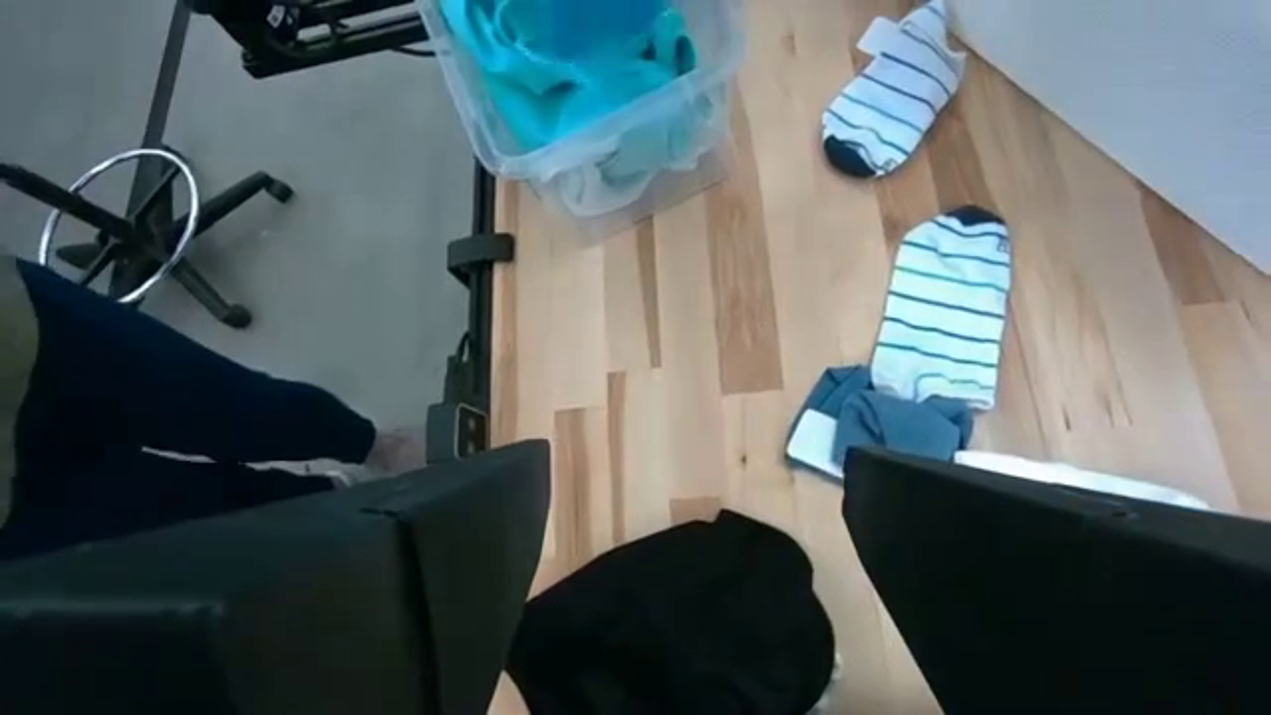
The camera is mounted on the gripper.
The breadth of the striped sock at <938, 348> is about 8.0 cm.
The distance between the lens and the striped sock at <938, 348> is 45.1 cm.
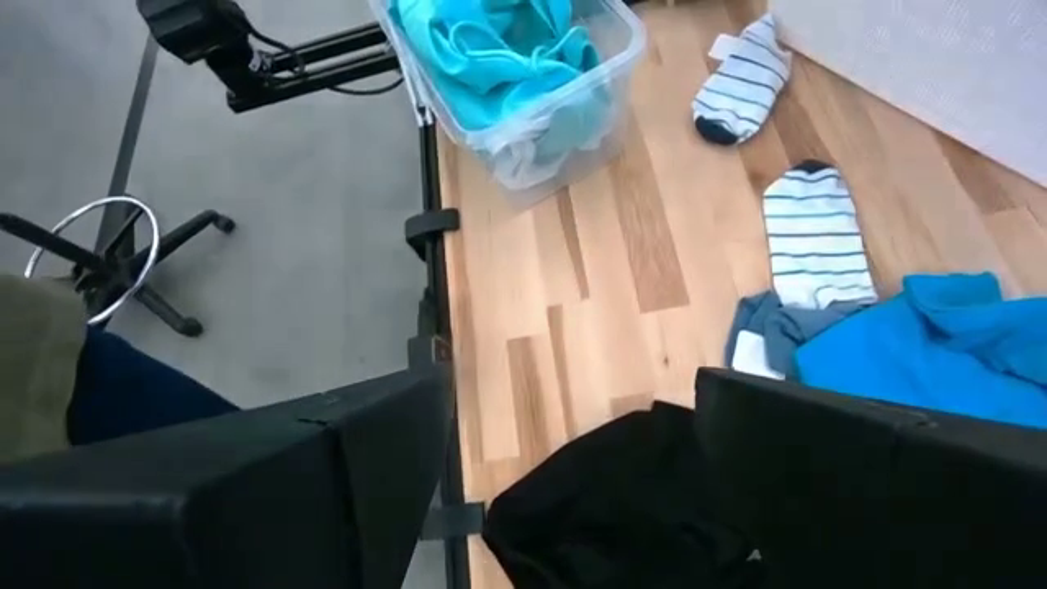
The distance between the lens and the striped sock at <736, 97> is 55.6 cm.
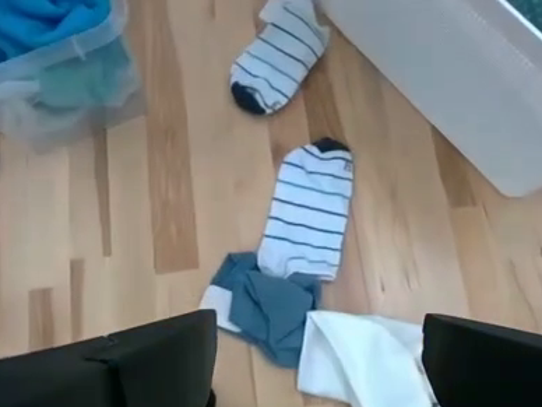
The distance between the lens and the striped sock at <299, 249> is 45.9 cm.
